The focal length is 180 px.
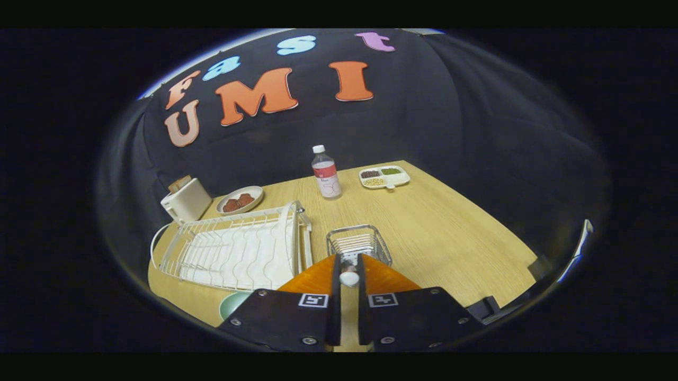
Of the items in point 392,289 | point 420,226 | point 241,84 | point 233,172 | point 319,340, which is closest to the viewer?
point 319,340

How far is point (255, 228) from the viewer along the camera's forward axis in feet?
1.441

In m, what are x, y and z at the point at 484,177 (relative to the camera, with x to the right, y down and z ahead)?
(0.813, -0.140, 0.708)

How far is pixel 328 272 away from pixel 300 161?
1.992ft

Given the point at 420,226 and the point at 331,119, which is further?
the point at 331,119

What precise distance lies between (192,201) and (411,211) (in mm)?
762

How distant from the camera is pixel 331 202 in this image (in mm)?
510

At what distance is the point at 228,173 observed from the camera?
64.9 cm

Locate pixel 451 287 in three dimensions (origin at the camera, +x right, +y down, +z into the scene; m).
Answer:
(0.174, 0.130, 0.204)

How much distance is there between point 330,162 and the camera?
0.470 meters

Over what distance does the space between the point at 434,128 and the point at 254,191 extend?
0.776m

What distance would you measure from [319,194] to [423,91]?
23.26 inches

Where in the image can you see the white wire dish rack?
(235, 248)

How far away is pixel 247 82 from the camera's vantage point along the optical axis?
461 millimetres

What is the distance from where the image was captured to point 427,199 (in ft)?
1.405

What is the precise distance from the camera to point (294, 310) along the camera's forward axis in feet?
0.225

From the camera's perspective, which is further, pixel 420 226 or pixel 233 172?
pixel 233 172

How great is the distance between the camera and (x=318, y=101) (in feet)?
1.808
